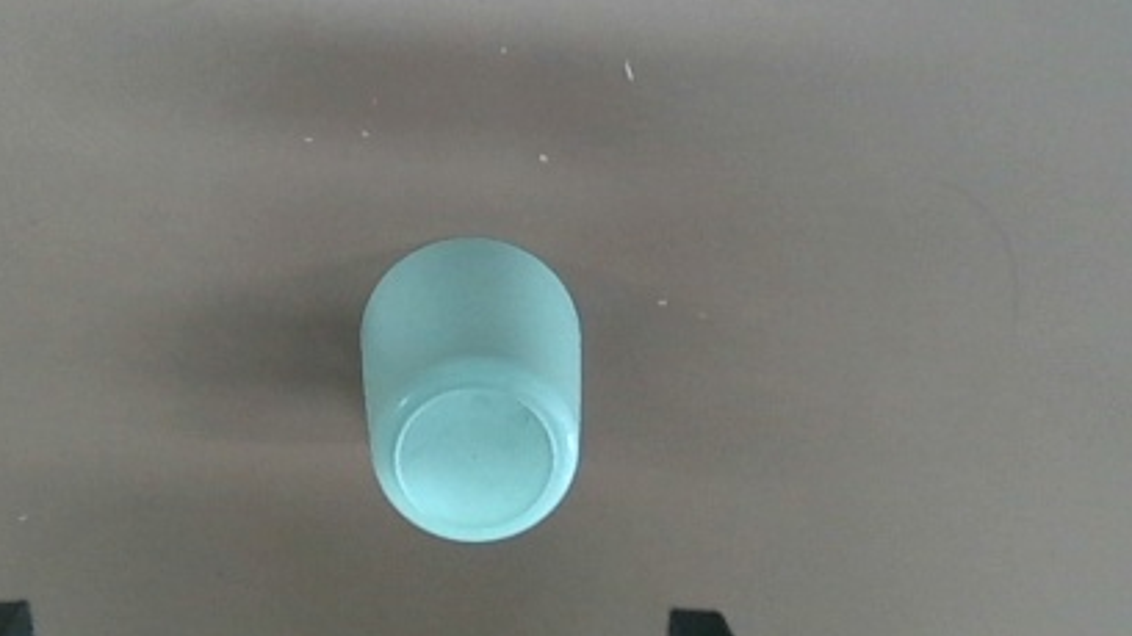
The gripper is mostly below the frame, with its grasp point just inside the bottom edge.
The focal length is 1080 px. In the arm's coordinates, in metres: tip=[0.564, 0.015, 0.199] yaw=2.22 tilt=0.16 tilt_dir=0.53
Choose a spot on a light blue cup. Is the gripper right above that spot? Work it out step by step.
Light blue cup: at (471, 324)
Spot straight below the gripper: (404, 268)
Gap right in the picture: about 0.021 m
Gap up in the picture: about -0.004 m
Picture right, in the arm's axes = (cos(yaw), sin(yaw)) = (cos(2.22), sin(2.22)) = (-0.605, 0.797)
Picture up, in the arm's axes = (-sin(yaw), cos(yaw)) = (-0.797, -0.605)
Move = gap right * picture right + gap up * picture up = 0.021 * (-0.605, 0.797) + (-0.004) * (-0.797, -0.605) = (-0.010, 0.019) m
Target = tip + move = (0.564, 0.015) + (-0.010, 0.019) = (0.554, 0.034) m
Length of the move = sqrt((-0.010)^2 + 0.019^2) = 0.021 m
Lined up (within 0.02 m)? 0.021 >= 0.02, so no
